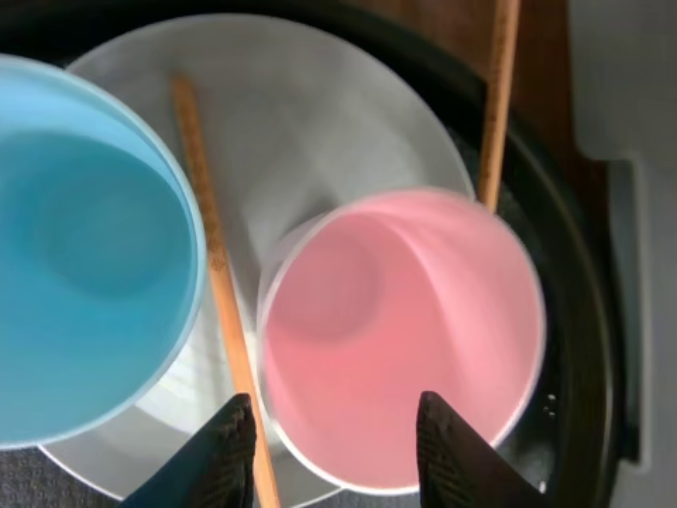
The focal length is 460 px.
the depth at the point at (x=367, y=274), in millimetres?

185 millimetres.

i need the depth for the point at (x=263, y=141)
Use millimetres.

184 millimetres.

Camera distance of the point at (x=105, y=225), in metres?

0.166 metres.

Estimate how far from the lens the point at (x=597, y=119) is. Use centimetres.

21.1 centimetres.

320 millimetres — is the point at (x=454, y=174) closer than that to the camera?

Yes.

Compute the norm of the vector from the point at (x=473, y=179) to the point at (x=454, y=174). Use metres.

0.023 metres.

